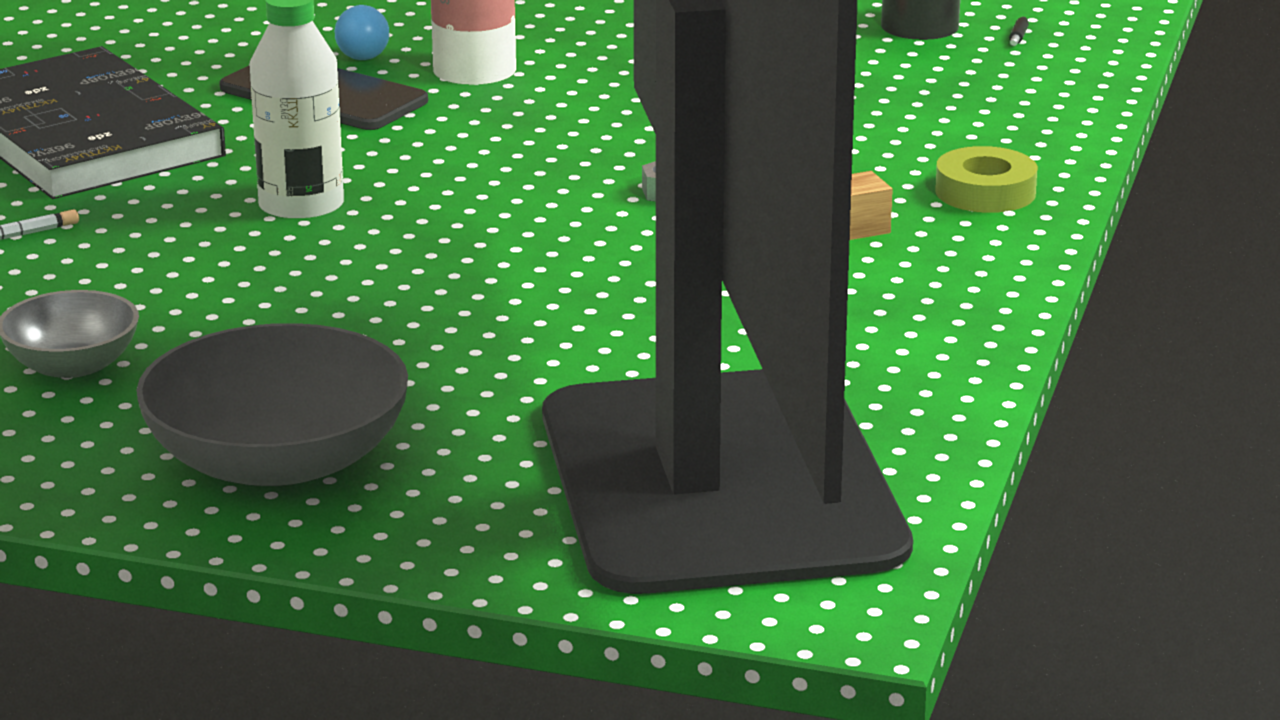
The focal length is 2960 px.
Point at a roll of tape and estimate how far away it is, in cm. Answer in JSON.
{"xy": [986, 179], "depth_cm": 192.0}
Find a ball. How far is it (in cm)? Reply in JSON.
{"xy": [361, 32], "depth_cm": 214.1}
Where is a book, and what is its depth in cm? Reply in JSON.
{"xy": [96, 124], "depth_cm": 199.9}
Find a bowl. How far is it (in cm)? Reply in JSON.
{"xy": [69, 331], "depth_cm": 174.7}
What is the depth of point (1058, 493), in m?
3.50
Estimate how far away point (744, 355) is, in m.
1.74
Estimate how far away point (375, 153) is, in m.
2.01
